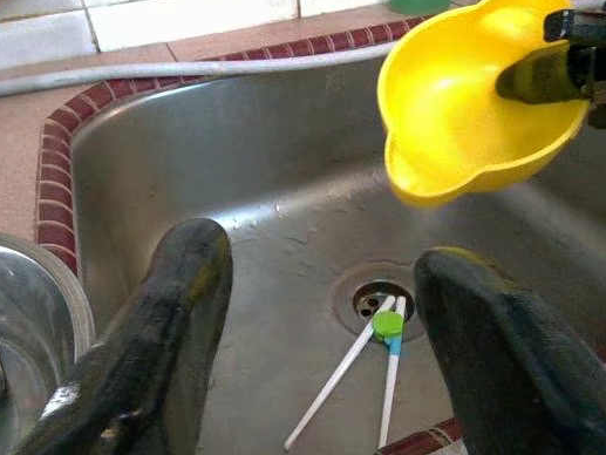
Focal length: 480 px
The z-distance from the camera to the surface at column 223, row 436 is 313 mm.
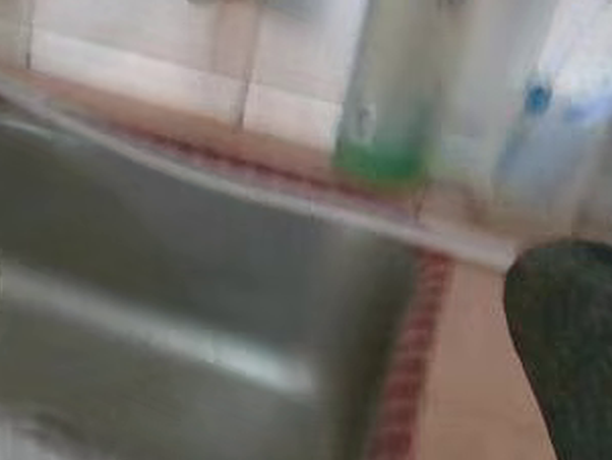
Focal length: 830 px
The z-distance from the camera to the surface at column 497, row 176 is 520 mm.
